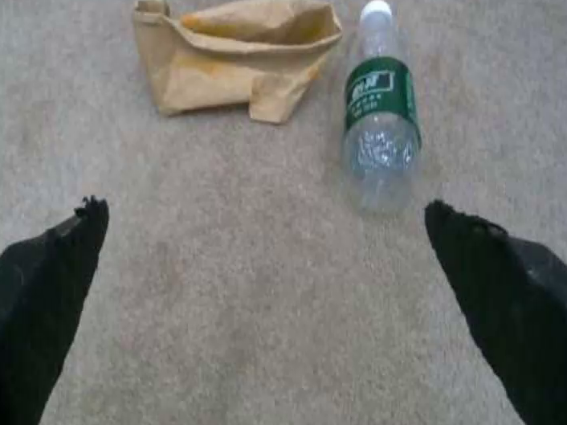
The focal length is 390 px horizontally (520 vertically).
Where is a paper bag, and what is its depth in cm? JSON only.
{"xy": [236, 55], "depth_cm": 36.3}
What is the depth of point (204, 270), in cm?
31.0
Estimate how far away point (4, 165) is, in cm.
35.3
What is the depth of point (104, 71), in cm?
40.7
